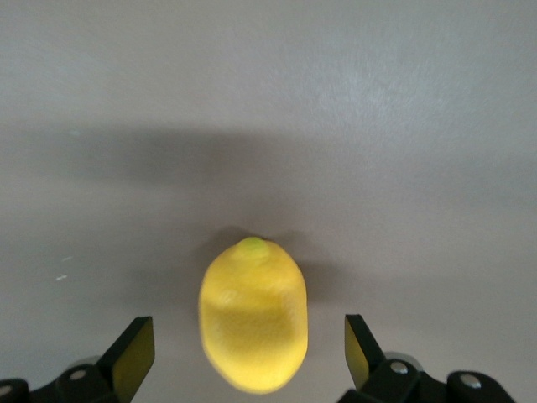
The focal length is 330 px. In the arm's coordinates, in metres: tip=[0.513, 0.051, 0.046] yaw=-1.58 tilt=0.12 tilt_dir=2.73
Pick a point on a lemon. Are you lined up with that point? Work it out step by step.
Lemon: at (253, 315)
Going straight down, the gripper lands at: (249, 321)
Error right in the picture ≈ 0.003 m
Error up in the picture ≈ 0.004 m
Picture right, in the arm's axes = (cos(yaw), sin(yaw)) = (cos(-1.58), sin(-1.58)) = (-0.009, -1.000)
Picture up, in the arm's axes = (-sin(yaw), cos(yaw)) = (1.000, -0.009)
Move = error right × picture right + error up × picture up = 0.003 × (-0.009, -1.000) + 0.004 × (1.000, -0.009) = (0.004, -0.003) m
New position = tip + move = (0.513, 0.051) + (0.004, -0.003) = (0.517, 0.048) m
Distance to move = √(0.004² + (-0.003)²) = 0.005 m
Lined up (within 0.02 m)? 0.005 < 0.02, so yes
